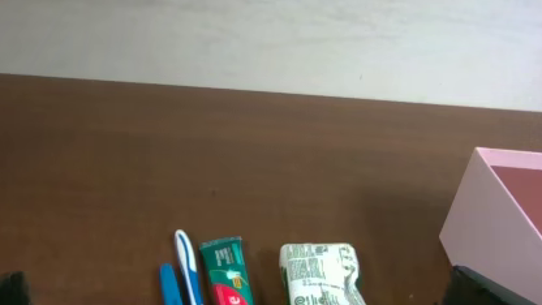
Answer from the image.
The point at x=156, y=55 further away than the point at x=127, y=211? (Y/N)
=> Y
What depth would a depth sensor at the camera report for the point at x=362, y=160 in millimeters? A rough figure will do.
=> 485
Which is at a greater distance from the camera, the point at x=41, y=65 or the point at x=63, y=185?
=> point at x=41, y=65
